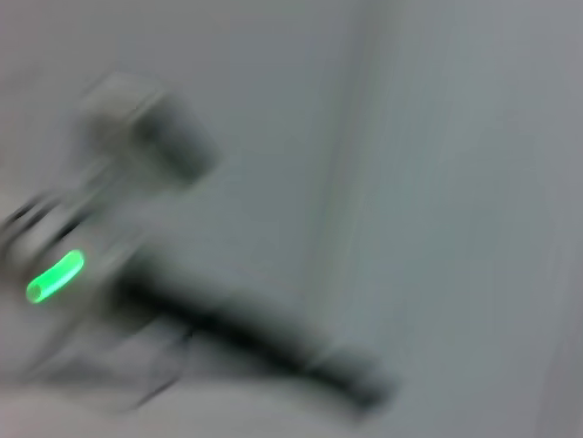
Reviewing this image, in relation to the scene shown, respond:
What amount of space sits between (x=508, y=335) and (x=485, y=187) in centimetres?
12.9

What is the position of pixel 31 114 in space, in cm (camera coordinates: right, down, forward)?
(-24.8, -9.9, 69.4)

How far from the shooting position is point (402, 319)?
26.70 inches

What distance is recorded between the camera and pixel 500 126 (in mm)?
605

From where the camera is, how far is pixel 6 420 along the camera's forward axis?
0.62 m

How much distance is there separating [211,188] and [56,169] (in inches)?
6.40

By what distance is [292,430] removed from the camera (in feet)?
2.28

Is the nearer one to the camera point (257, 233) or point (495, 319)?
point (495, 319)

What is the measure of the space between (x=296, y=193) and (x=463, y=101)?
254 millimetres

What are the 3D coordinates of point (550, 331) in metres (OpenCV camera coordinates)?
(0.196, 0.085, 0.531)

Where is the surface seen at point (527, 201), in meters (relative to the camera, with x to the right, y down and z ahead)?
(0.189, -0.014, 0.568)

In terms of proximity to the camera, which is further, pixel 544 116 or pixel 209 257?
pixel 209 257

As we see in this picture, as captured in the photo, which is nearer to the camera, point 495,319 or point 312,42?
point 495,319

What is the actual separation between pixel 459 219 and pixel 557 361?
0.525 ft

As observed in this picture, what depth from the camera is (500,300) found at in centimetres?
57.8

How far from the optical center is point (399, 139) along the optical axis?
728mm

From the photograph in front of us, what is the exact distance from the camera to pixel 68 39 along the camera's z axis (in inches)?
27.44

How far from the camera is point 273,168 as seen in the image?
820mm

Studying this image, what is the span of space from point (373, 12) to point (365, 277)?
0.971 ft

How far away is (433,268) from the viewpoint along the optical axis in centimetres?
65.4

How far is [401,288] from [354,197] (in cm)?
13.8
